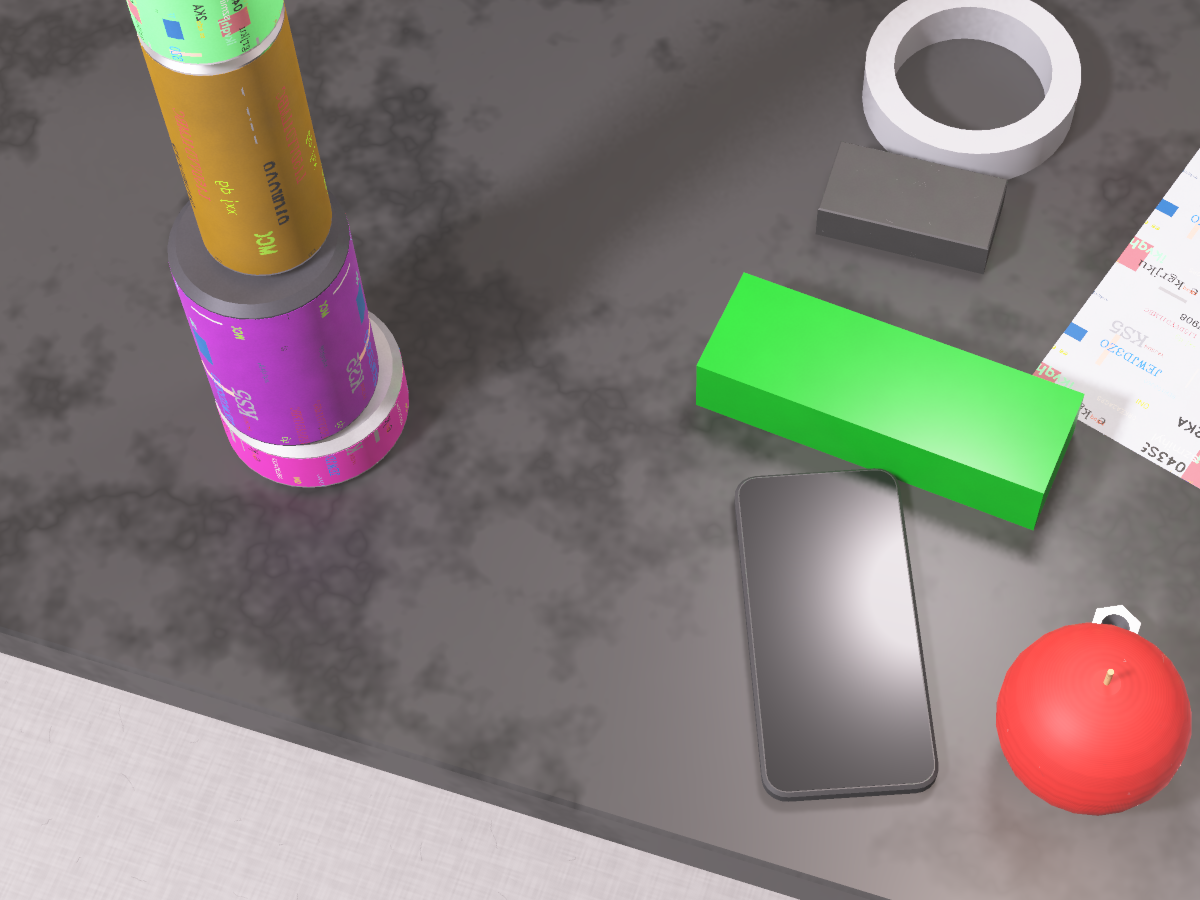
Who is nearer to the camera, the can located at (247,154) or the phone located at (834,636)?
A: the can
B: the phone
Answer: A
How far is the surface at (510,393) from me, looking through this camera?
A: 106.1 cm
B: 43.9 cm
C: 68.3 cm
D: 164.8 cm
Answer: A
Depth reading at the block located at (911,207)?
A: 60.9 cm
B: 34.4 cm
C: 107.8 cm
D: 19.4 cm
Answer: C
I'm checking: the surface at (1079,354) further than 50 cm from the camera?
A: Yes
B: No
Answer: A
Check whether the surface at (295,37) lies at a greater depth than the surface at (681,718).
A: No
B: Yes
Answer: B
Let me know the depth of the surface at (580,395).
A: 158.1 cm
B: 105.9 cm
C: 47.5 cm
D: 70.9 cm
Answer: B
